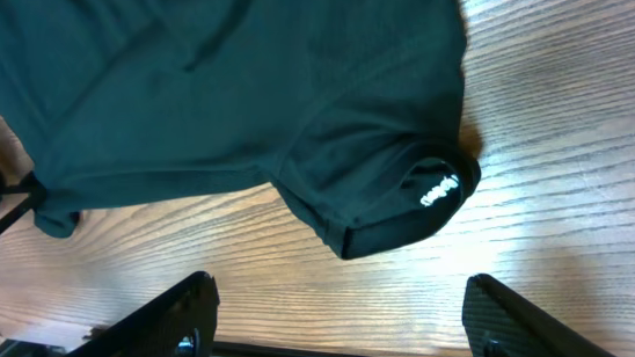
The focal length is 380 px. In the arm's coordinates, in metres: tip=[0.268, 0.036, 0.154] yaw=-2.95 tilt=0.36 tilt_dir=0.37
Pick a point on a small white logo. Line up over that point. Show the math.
Small white logo: at (450, 183)
Spot straight below the gripper: (432, 96)
Error right in the picture ~ 0.019 m
Error up in the picture ~ -0.049 m
Picture right, in the arm's axes = (cos(yaw), sin(yaw)) = (cos(-2.95), sin(-2.95)) = (-0.982, -0.190)
Picture up, in the arm's axes = (-sin(yaw), cos(yaw)) = (0.190, -0.982)
Move = error right * picture right + error up * picture up = 0.019 * (-0.982, -0.190) + (-0.049) * (0.190, -0.982) = (-0.028, 0.045) m
Goal = tip + move = (0.268, 0.036) + (-0.028, 0.045) = (0.240, 0.081) m
Distance to move = sqrt((-0.028)**2 + 0.045**2) = 0.053 m
Lined up before moving (within 0.02 m)? 0.053 >= 0.02, so no
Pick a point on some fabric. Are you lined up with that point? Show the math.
Fabric: at (195, 71)
Spot straight below the gripper: (432, 96)
Error right in the picture ~ -0.175 m
Error up in the picture ~ -0.002 m
Picture right, in the arm's axes = (cos(yaw), sin(yaw)) = (cos(-2.95), sin(-2.95)) = (-0.982, -0.190)
Picture up, in the arm's axes = (-sin(yaw), cos(yaw)) = (0.190, -0.982)
Move = error right * picture right + error up * picture up = -0.175 * (-0.982, -0.190) + (-0.002) * (0.190, -0.982) = (0.171, 0.035) m
Goal = tip + move = (0.268, 0.036) + (0.171, 0.035) = (0.439, 0.071) m
Distance to move = sqrt(0.171**2 + 0.035**2) = 0.175 m
Lined up (within 0.02 m)? 0.175 >= 0.02, so no
